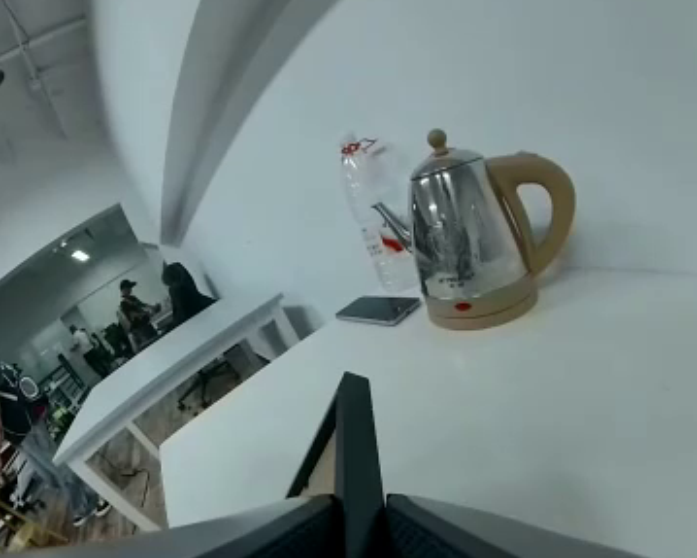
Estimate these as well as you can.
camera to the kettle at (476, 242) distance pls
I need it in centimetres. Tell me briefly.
From where the picture was taken, the kettle at (476, 242) is about 34.2 centimetres away.
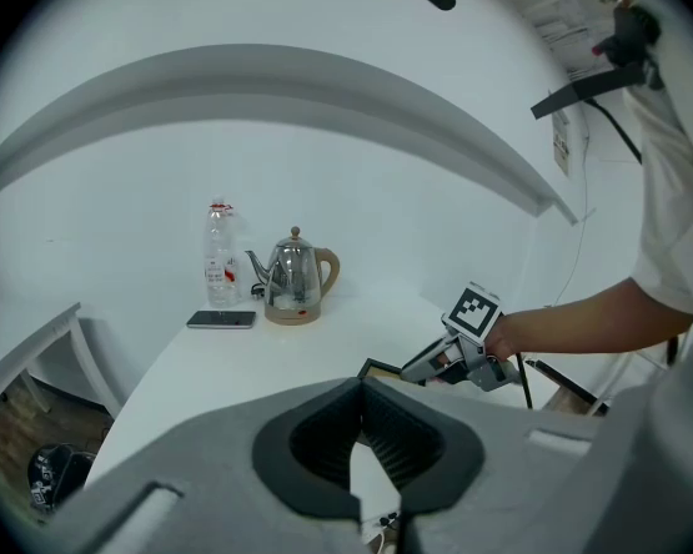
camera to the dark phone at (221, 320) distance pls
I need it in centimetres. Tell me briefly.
From where the picture was taken, the dark phone at (221, 320) is about 43.4 centimetres away.
